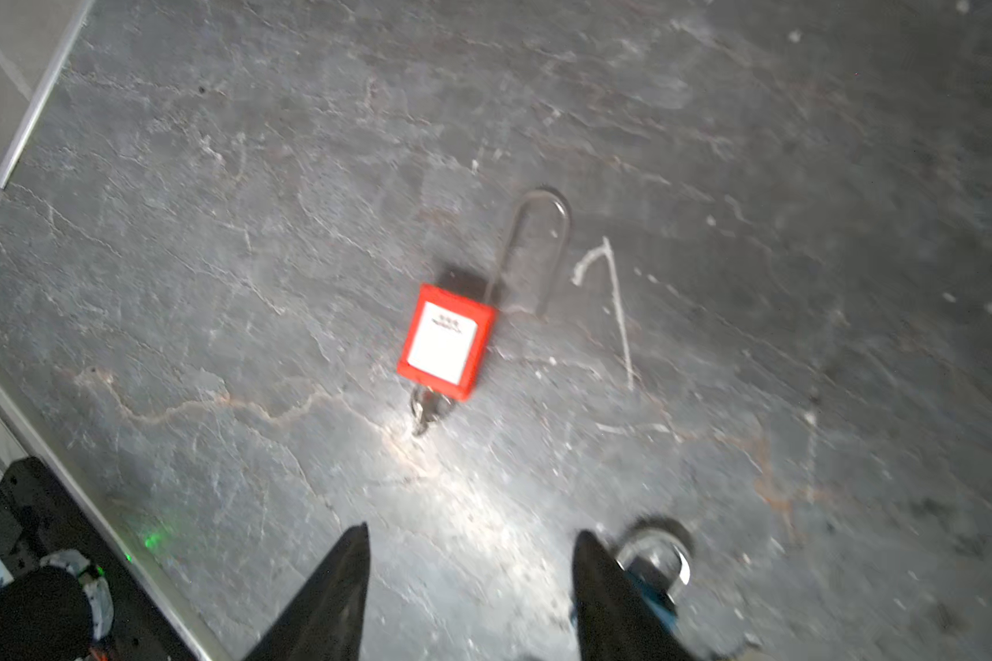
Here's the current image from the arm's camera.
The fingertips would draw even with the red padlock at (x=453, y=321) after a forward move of 10.9 cm.
